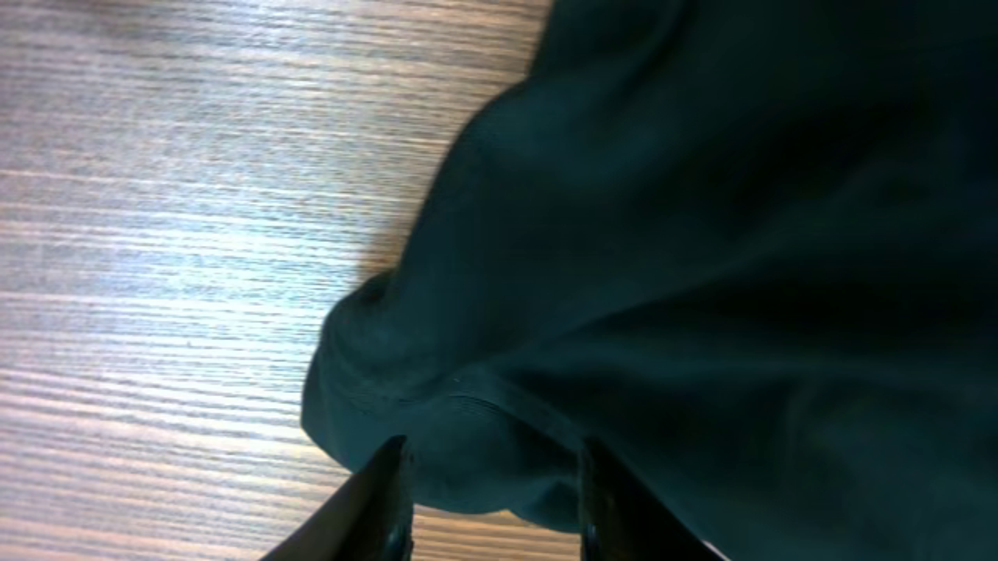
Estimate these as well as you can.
Prompt: What's the depth of the dark fabric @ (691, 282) in this frame? No need to be exact.
Response: 13 cm

Prompt: Give me the in-plane correction for aiming the gripper at the dark fabric. No need to be exact.
Response: right by 5 cm, up by 2 cm

